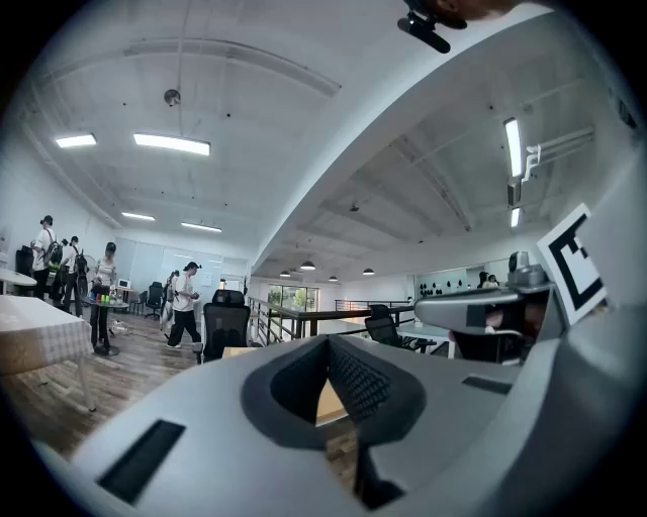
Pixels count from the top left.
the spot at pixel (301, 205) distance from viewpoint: 1639 mm.
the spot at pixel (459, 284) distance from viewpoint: 4518 mm.
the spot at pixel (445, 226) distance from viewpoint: 4434 mm.
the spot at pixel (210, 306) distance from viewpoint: 1358 mm.
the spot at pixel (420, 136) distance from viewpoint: 1691 mm.
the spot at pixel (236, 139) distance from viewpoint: 2059 mm.
